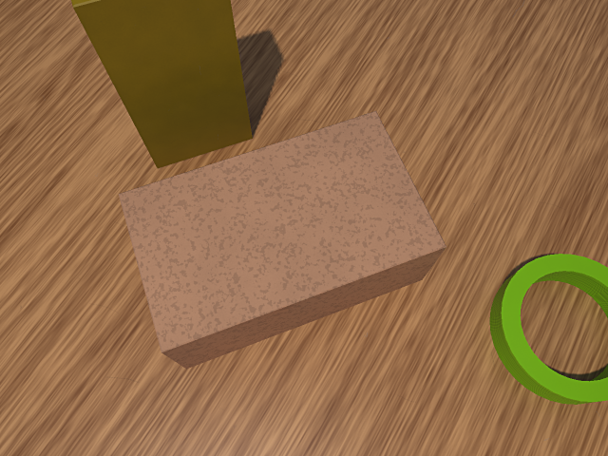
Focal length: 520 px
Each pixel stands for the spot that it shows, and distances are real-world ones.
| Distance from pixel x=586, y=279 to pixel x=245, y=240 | 24.8 cm |
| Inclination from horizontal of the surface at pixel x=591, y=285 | 90 deg |
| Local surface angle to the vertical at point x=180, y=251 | 90 deg |
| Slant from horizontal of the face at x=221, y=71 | 90 deg |
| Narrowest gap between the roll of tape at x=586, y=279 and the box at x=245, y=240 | 5.4 cm |
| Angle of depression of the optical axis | 67 deg |
